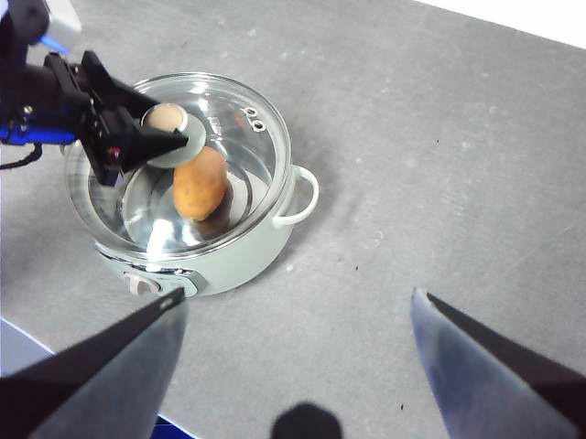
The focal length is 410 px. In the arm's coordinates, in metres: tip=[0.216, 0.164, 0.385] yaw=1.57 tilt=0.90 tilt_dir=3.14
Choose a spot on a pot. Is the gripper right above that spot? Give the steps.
Pot: pixel (230, 257)
Going straight down, the gripper lands at: (295, 413)
Error right in the picture ≈ -0.068 m
Error up in the picture ≈ 0.133 m
Picture right, in the arm's axes = (cos(yaw), sin(yaw)) = (cos(1.57), sin(1.57)) = (0.001, 1.000)
Picture up, in the arm's axes = (-sin(yaw), cos(yaw)) = (-1.000, 0.001)
Move = error right × picture right + error up × picture up = -0.068 × (0.001, 1.000) + 0.133 × (-1.000, 0.001) = (-0.133, -0.068) m
New position = tip + move = (0.216, 0.164) + (-0.133, -0.068) = (0.083, 0.096) m
Distance to move = √((-0.133)² + (-0.068)²) = 0.149 m
Lined up (within 0.02 m)? 0.149 ≥ 0.02, so no
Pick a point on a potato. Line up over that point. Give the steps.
Potato: pixel (200, 183)
Going straight down, the gripper lands at: (295, 413)
Error right in the picture ≈ -0.110 m
Error up in the picture ≈ 0.224 m
Picture right, in the arm's axes = (cos(yaw), sin(yaw)) = (cos(1.57), sin(1.57)) = (0.001, 1.000)
Picture up, in the arm's axes = (-sin(yaw), cos(yaw)) = (-1.000, 0.001)
Move = error right × picture right + error up × picture up = -0.110 × (0.001, 1.000) + 0.224 × (-1.000, 0.001) = (-0.224, -0.110) m
New position = tip + move = (0.216, 0.164) + (-0.224, -0.110) = (-0.008, 0.054) m
Distance to move = √((-0.224)² + (-0.110)²) = 0.250 m
Lined up before the move (within 0.02 m)? 0.250 ≥ 0.02, so no
